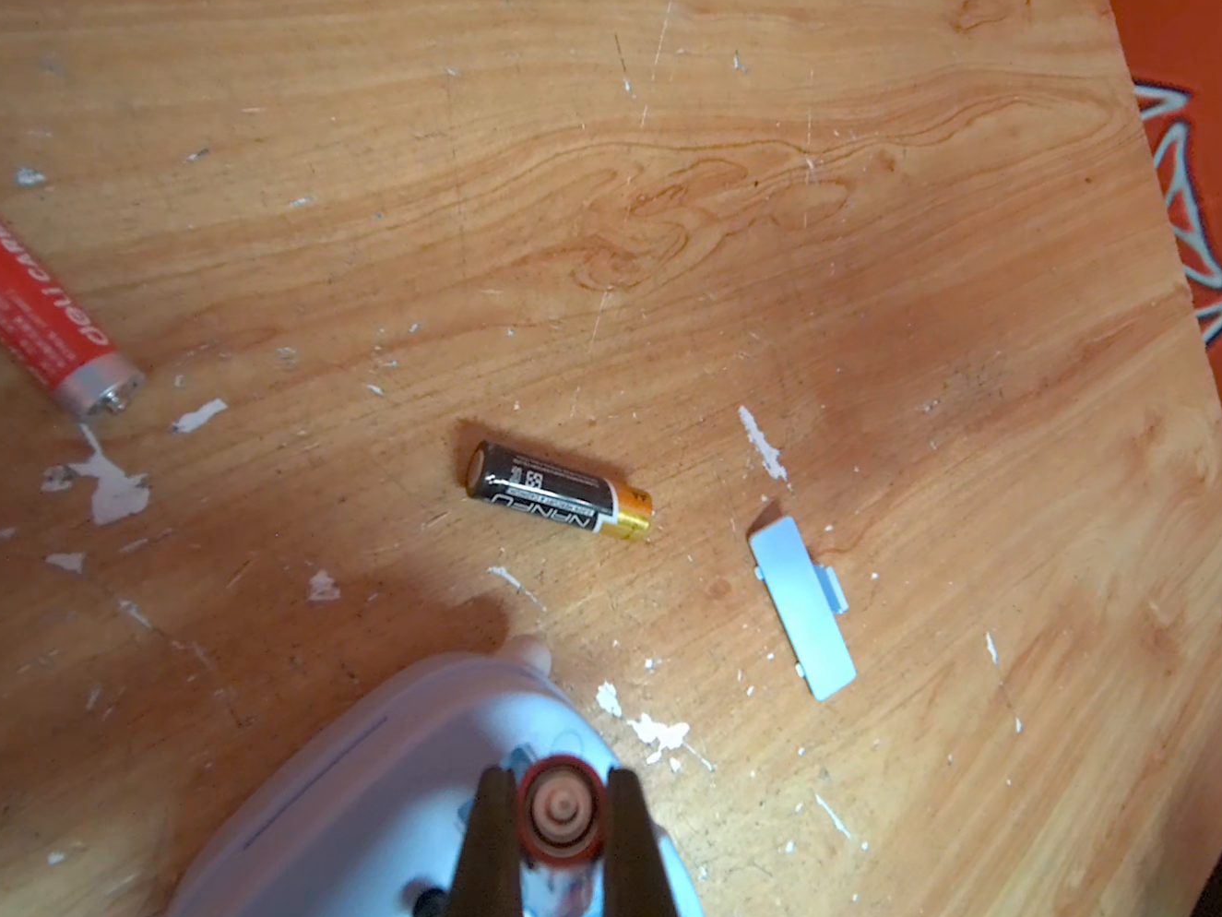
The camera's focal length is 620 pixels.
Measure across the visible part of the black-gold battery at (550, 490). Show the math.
Real size ≈ 5.1 cm
Endpoints: (468, 466), (650, 521)
Apparent size = √((650 − 468)² + (521 − 466)²) = 190 px
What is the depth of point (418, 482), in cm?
15.2
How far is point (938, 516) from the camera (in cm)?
24.9
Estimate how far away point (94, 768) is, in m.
0.118
